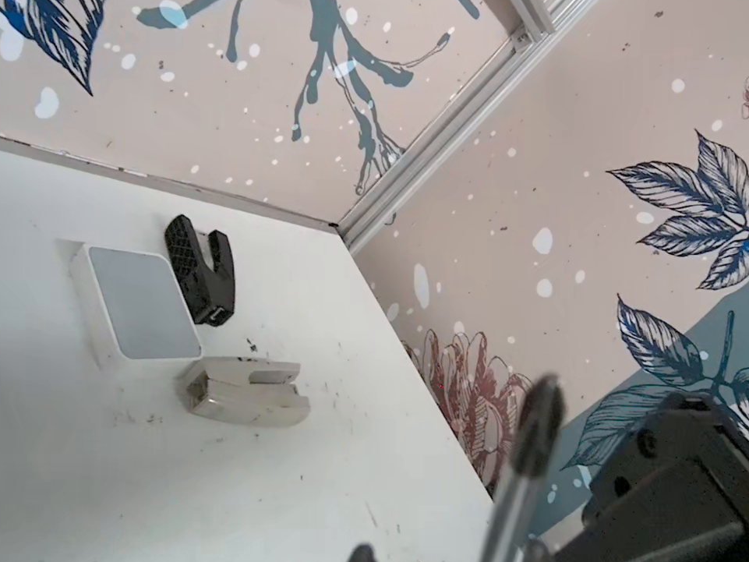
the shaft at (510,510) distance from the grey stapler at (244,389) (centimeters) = 40.0
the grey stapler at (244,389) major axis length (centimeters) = 9.2
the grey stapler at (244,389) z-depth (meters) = 0.422
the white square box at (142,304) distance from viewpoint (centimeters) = 40.5
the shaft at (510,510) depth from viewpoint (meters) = 0.066
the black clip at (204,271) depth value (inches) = 18.5
